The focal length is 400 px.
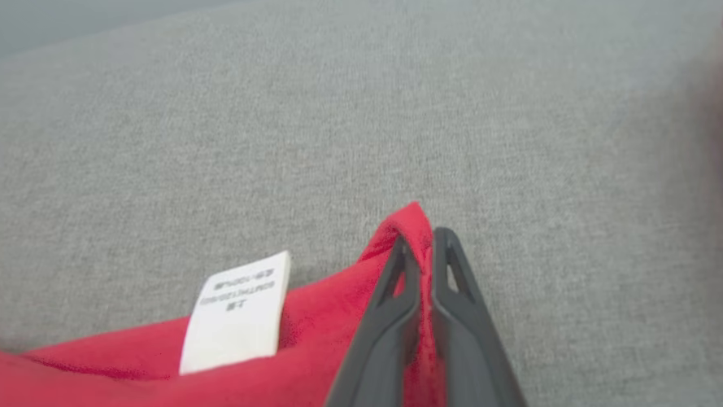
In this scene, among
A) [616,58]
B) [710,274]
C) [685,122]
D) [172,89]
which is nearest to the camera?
[710,274]

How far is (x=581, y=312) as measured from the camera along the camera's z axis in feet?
0.36

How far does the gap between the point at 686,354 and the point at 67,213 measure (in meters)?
0.25

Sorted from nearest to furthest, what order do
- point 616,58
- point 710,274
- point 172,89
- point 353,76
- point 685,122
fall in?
point 710,274, point 685,122, point 616,58, point 353,76, point 172,89

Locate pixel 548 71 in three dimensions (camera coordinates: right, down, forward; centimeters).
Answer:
(7.7, -5.5, 15.8)

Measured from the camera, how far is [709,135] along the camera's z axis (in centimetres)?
12.2

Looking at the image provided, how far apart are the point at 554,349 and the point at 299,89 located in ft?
0.52

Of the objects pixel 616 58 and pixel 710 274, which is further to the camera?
pixel 616 58

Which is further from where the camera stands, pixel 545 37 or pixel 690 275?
pixel 545 37

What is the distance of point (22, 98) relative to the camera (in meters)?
0.28

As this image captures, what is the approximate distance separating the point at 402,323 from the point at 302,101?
14.1 cm

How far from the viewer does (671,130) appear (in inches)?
5.01

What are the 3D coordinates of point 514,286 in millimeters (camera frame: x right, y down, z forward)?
(48, 26, 120)

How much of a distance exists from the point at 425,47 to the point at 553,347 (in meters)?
0.14

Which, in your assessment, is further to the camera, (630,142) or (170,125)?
(170,125)

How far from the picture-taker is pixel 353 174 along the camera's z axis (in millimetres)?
161

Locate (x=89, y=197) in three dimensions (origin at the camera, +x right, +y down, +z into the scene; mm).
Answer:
(-126, -3, 205)

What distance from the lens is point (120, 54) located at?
270 mm

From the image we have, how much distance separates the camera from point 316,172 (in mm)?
168

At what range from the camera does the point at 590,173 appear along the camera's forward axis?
0.426 feet

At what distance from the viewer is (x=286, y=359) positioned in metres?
0.11

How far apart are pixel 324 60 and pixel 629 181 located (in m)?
0.15
